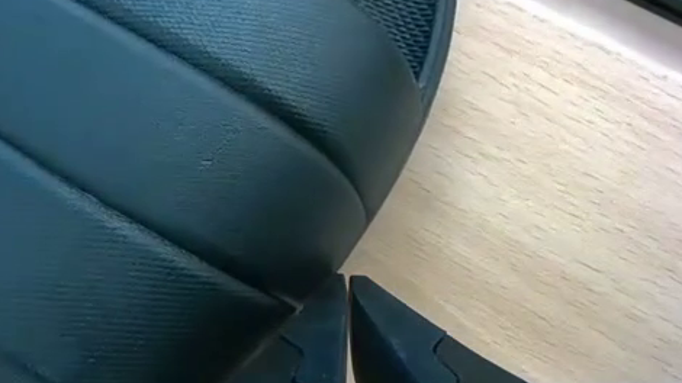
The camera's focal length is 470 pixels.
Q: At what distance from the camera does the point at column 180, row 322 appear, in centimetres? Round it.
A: 8 cm
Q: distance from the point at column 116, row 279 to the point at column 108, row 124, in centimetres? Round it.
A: 3 cm
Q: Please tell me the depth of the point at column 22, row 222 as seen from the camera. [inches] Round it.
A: 3 in
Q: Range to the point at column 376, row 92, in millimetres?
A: 96 mm
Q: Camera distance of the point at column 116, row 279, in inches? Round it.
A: 3 in
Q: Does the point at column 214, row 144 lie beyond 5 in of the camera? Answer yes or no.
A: no
